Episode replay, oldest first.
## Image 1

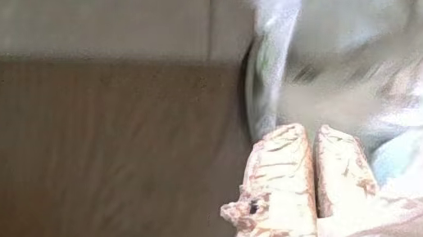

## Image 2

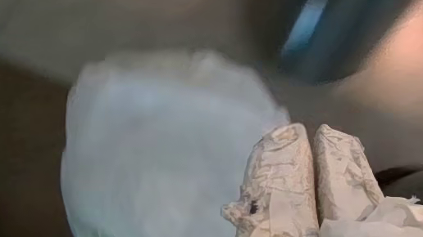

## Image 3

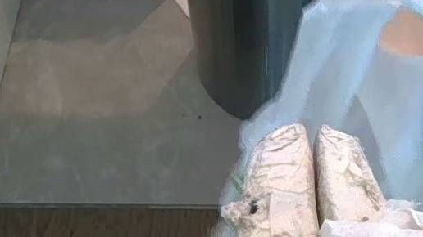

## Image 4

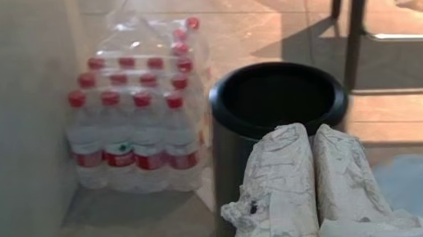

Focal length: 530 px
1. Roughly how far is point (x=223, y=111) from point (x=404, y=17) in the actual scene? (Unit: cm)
115.8
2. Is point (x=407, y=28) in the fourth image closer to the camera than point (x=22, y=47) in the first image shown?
No
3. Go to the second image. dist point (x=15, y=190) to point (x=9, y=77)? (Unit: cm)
15.8
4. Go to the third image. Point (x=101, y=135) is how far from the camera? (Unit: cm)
79.6
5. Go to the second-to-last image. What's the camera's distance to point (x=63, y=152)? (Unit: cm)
78.8
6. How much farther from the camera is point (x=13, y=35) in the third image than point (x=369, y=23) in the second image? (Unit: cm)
28.2
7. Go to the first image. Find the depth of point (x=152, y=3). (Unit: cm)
67.6
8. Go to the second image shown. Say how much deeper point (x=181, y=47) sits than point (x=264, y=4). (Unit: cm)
13.2
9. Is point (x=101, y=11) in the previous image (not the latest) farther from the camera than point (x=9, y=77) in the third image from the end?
Yes
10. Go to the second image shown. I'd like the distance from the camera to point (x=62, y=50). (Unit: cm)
79.2
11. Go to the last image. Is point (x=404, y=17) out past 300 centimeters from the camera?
No
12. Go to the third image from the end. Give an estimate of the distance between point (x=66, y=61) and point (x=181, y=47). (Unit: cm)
16.3
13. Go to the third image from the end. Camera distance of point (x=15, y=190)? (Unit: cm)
74.3
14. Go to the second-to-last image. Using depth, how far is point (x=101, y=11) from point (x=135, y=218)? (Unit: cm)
36.5
